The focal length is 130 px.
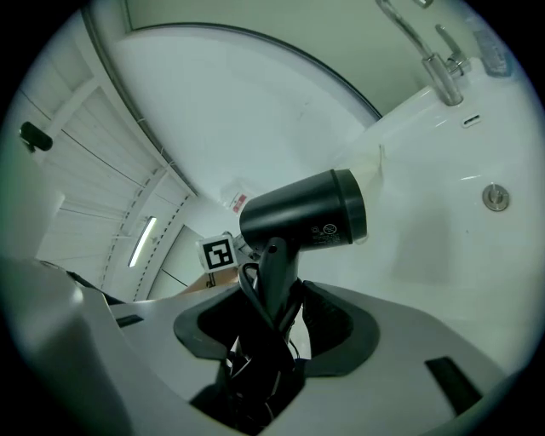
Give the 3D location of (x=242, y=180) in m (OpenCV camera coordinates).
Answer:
(-0.298, -0.354, 1.169)

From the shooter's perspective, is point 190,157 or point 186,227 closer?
point 190,157

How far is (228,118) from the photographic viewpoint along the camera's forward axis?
555 millimetres

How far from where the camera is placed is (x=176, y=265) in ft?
11.621

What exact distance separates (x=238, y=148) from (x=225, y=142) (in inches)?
4.79

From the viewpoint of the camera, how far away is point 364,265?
0.687ft

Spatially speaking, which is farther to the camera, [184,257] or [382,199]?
[184,257]

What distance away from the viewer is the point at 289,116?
0.409 meters

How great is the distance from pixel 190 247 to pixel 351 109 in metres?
4.650

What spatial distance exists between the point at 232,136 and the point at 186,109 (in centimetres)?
41.3

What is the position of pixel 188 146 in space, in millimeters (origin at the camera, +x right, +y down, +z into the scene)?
(-878, -739, 1086)

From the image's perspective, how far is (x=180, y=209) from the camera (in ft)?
11.554

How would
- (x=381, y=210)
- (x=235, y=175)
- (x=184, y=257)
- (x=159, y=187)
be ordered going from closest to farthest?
(x=381, y=210) → (x=235, y=175) → (x=159, y=187) → (x=184, y=257)

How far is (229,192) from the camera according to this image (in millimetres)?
1265

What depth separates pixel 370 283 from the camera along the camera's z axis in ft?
0.611

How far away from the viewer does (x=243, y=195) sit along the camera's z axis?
1.294 m

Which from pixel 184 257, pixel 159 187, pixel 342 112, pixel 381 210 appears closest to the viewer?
pixel 381 210

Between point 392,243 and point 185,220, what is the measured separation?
4516mm

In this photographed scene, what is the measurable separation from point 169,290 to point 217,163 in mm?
4966

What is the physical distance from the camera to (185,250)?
3631 millimetres

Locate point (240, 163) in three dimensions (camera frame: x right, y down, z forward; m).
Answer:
(-0.253, -0.409, 0.921)

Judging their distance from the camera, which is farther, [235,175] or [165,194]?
[165,194]

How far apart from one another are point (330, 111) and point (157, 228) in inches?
175.83
